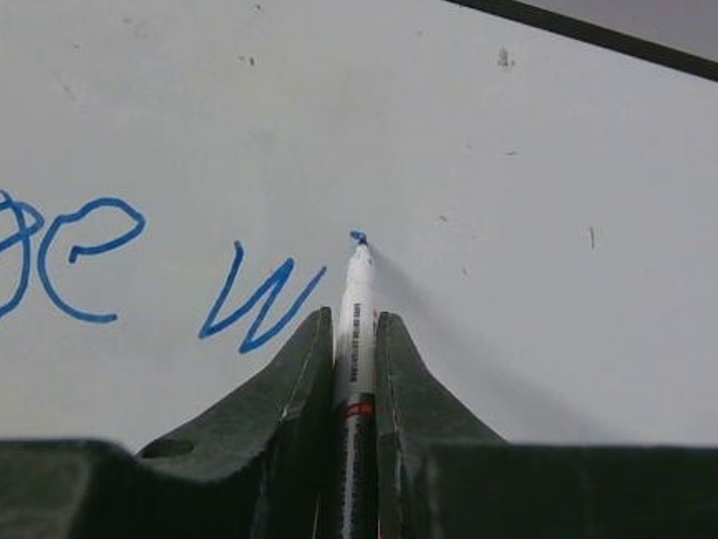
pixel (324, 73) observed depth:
19.3 cm
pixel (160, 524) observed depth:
4.5 cm
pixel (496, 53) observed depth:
19.3 cm
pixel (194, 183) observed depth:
20.1 cm
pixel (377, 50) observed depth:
19.2 cm
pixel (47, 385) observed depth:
21.6 cm
